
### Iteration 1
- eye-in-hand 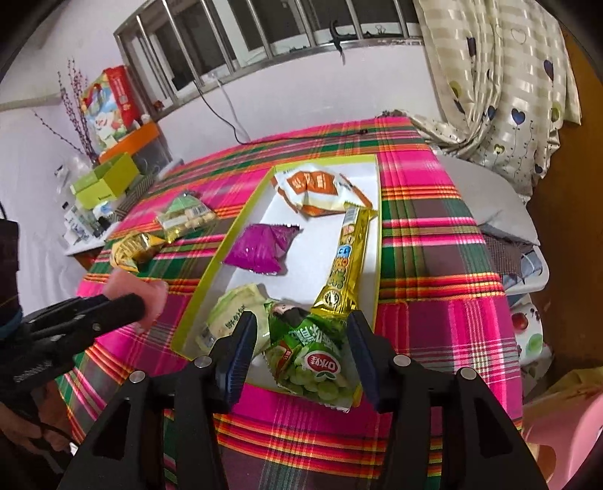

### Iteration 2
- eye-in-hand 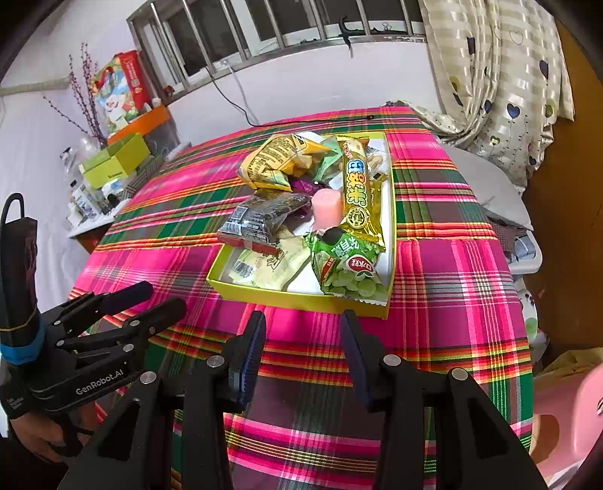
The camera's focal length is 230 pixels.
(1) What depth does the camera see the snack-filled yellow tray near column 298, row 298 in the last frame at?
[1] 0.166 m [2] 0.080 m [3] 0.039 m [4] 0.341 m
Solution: [1] 0.166 m
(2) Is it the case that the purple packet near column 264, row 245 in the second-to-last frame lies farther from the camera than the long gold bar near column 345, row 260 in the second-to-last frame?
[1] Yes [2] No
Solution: [1] Yes
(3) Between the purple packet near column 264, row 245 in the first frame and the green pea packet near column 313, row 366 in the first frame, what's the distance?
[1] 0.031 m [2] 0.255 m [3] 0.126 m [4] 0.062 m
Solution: [3] 0.126 m
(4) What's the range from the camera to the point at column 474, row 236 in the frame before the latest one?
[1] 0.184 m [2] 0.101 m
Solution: [1] 0.184 m
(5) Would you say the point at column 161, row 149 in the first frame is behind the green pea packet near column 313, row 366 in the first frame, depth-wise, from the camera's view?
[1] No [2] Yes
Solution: [2] Yes
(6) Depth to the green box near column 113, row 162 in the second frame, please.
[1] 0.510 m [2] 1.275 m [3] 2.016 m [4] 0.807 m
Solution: [1] 0.510 m
